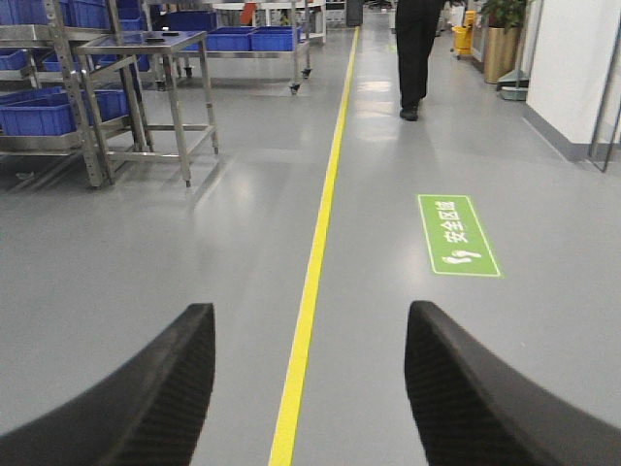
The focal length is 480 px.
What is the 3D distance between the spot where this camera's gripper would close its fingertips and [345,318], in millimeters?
1660

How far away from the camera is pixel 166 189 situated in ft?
9.245

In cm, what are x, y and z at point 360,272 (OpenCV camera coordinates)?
(21.4, 23.0, 200.3)

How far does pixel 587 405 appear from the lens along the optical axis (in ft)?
4.548

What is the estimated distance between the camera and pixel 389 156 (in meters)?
3.228

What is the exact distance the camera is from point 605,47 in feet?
9.170

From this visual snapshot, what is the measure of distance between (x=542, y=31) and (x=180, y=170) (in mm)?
2784

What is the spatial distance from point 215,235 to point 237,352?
0.830 meters

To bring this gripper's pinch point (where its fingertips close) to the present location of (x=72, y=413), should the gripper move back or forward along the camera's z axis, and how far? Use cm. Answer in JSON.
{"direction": "back", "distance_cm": 4.9}

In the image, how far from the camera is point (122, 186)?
2.862m

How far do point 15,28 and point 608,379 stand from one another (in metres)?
2.850

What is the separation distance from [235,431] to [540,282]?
4.314ft

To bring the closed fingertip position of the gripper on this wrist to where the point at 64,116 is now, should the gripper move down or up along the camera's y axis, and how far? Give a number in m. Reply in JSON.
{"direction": "up", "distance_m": 0.565}

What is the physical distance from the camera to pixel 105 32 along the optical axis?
294.5cm

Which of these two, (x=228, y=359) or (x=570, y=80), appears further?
(x=570, y=80)

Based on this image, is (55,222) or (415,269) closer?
(415,269)

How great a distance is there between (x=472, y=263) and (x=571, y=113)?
5.562 ft

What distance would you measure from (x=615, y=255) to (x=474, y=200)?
0.716 m

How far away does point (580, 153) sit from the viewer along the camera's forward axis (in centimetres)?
309.6

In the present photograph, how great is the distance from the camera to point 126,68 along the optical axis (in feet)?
10.152

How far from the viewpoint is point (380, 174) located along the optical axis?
2959 mm

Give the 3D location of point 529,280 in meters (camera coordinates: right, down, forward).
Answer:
(0.887, 0.253, 1.944)

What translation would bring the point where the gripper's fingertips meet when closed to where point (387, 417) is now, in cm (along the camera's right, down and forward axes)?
(22.1, 53.5, 123.8)

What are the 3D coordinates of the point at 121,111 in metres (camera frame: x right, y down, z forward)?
(-1.261, -0.717, 3.251)

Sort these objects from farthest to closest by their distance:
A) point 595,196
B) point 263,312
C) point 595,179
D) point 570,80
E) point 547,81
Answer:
1. point 547,81
2. point 570,80
3. point 595,179
4. point 595,196
5. point 263,312

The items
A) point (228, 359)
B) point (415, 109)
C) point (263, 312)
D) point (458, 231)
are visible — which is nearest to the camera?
point (228, 359)

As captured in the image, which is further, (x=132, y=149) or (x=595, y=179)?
(x=132, y=149)
